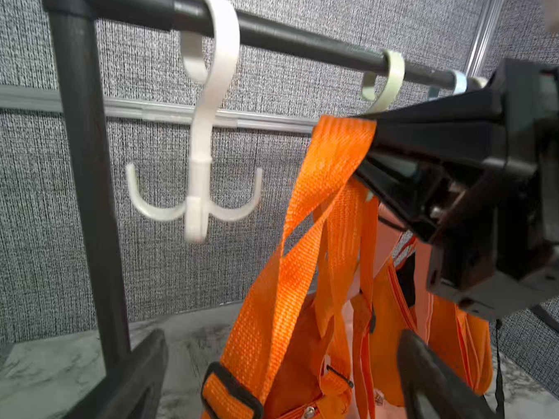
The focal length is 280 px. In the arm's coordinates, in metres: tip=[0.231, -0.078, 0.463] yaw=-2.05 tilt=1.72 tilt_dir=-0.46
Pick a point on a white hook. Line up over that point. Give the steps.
White hook: pixel (222, 16)
Going straight down, the gripper lands at: (270, 381)
Gap right in the picture: about -0.037 m
Gap up in the picture: about 0.062 m
Picture right, in the arm's axes = (cos(yaw), sin(yaw)) = (cos(-2.05), sin(-2.05)) = (-0.461, -0.887)
Picture up, in the arm's axes = (-sin(yaw), cos(yaw)) = (0.887, -0.461)
Move = gap right * picture right + gap up * picture up = -0.037 * (-0.461, -0.887) + 0.062 * (0.887, -0.461) = (0.072, 0.004) m
Goal = tip + move = (0.231, -0.078) + (0.072, 0.004) = (0.303, -0.074) m
Distance to move = sqrt(0.072^2 + 0.004^2) = 0.072 m
Lined up to begin with (within 0.02 m)? 0.072 >= 0.02, so no
